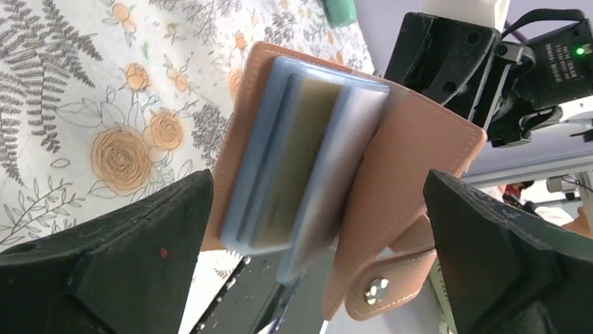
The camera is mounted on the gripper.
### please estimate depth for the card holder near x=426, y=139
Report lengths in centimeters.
around 16.0 centimeters

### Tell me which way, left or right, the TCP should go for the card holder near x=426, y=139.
right

